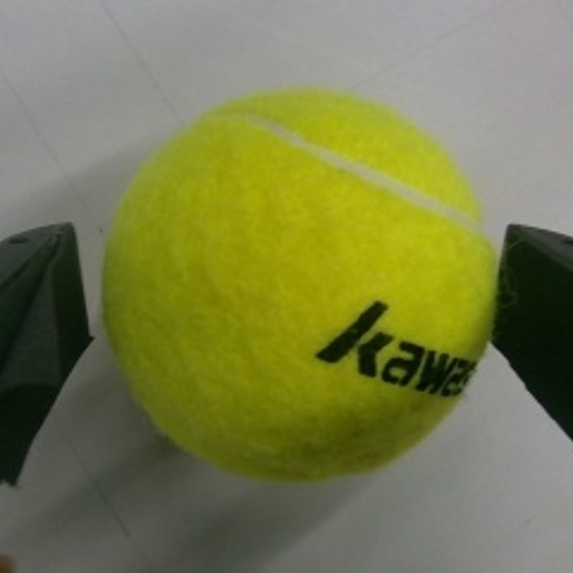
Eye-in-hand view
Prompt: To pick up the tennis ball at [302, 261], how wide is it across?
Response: 2.1 inches

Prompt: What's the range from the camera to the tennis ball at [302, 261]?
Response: 2.5 inches

